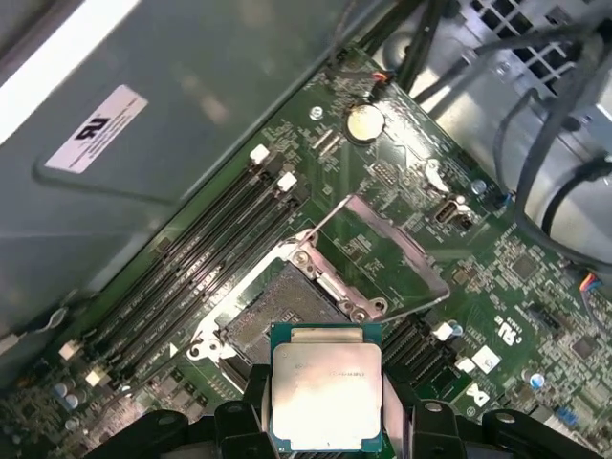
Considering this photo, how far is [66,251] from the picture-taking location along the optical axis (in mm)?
153

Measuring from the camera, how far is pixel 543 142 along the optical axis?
15.7cm

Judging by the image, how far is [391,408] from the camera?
133mm

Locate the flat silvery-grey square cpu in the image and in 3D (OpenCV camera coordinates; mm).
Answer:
[327,392], at (9, 61, 147)

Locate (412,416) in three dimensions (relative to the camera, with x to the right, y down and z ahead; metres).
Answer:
(0.030, 0.051, 0.106)

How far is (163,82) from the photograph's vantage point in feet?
0.371

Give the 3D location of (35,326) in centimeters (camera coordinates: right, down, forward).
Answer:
(-13.8, 4.7, 19.2)

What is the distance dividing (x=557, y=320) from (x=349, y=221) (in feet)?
0.429

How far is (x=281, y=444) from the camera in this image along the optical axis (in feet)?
0.479

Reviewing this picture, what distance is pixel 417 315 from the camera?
8.43 inches

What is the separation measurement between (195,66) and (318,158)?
0.106 m

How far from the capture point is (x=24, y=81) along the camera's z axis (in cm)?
6.7

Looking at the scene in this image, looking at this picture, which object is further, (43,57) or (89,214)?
(89,214)

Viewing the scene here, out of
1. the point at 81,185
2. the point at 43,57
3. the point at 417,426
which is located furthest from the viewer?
the point at 81,185

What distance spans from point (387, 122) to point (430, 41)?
5.8cm

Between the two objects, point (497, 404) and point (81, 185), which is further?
point (497, 404)

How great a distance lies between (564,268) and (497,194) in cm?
5.9

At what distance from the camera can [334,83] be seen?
21.6 cm
